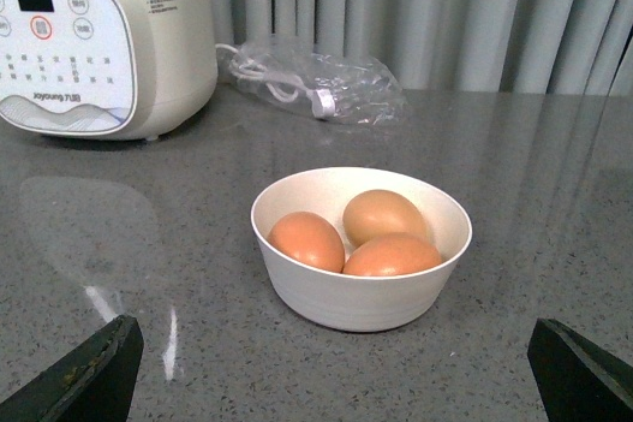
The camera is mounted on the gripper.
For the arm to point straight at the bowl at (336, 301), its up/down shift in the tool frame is 7.6 cm down.
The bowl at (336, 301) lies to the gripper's right.
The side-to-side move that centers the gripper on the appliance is 17.2 cm left.
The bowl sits 22.8 cm from the camera.
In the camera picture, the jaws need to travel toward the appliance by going up.
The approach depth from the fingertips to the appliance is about 34.1 cm.
